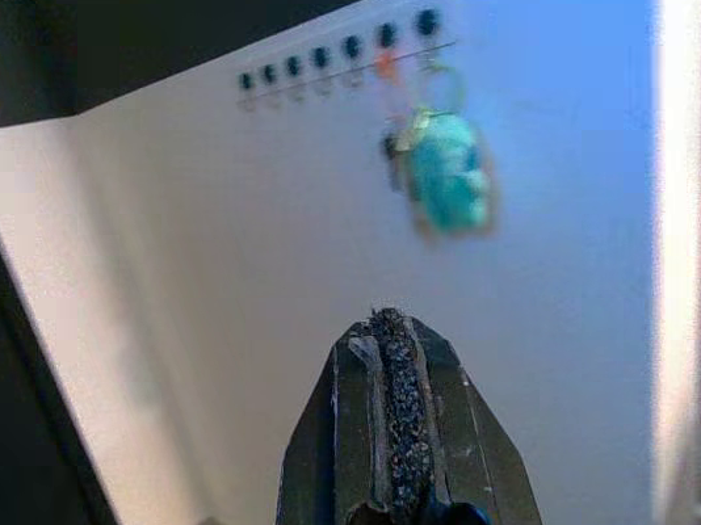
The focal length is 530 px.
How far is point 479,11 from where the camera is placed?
0.36 m

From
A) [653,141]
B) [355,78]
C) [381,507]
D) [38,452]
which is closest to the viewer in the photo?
[381,507]

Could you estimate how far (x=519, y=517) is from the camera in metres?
0.07

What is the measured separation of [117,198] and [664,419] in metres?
0.80

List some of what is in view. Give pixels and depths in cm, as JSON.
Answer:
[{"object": "teal plush keychain", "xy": [448, 179], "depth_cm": 41.7}]

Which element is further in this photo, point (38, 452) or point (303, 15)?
point (38, 452)

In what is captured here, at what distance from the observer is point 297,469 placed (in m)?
0.07

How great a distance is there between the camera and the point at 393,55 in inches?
16.52

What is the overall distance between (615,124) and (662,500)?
0.28 m

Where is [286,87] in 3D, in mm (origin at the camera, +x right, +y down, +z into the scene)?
(-63, -172, 521)

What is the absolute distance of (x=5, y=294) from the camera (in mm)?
769

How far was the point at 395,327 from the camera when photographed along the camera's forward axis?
93 mm

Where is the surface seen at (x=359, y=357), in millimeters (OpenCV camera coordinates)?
(1, 15, 87)

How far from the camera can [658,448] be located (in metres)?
0.39

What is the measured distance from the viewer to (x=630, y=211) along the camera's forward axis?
35.0 centimetres

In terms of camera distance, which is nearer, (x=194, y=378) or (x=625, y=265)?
(x=625, y=265)

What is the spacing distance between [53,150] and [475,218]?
30.12 inches

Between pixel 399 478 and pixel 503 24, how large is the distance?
35.4 centimetres
